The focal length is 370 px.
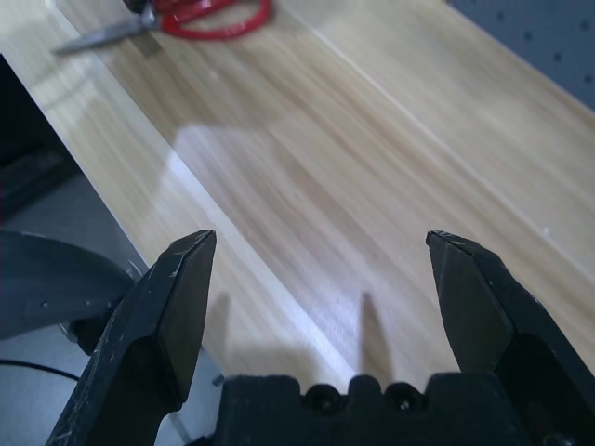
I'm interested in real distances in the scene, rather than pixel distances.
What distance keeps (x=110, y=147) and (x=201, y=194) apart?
2.85 inches

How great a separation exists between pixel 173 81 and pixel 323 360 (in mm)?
211

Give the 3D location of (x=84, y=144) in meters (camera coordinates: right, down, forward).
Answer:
(-0.138, -0.050, 0.240)

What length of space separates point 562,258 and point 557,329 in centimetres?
15.9

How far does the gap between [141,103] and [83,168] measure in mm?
59

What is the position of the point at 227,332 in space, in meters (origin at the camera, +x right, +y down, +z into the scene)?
(-0.035, 0.059, 0.194)

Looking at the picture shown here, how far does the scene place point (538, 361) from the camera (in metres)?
0.075

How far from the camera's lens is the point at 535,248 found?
20.7 cm

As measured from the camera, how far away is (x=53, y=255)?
0.346 meters

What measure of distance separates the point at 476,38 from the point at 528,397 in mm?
269

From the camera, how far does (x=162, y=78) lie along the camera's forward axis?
26.1 cm

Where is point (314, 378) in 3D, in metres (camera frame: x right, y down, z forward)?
(0.011, 0.079, 0.184)

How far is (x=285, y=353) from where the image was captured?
0.189m

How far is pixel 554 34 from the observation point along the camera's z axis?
0.763 feet

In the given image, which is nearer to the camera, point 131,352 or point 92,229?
point 131,352

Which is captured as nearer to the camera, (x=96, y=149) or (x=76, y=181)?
(x=96, y=149)

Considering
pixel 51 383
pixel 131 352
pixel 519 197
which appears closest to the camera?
pixel 131 352

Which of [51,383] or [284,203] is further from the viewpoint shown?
[51,383]

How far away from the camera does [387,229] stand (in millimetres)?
213

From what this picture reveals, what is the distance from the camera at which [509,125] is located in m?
0.238

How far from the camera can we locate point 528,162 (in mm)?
228

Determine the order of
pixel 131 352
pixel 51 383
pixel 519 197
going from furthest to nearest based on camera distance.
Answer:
1. pixel 51 383
2. pixel 519 197
3. pixel 131 352

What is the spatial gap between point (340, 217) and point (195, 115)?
121 mm
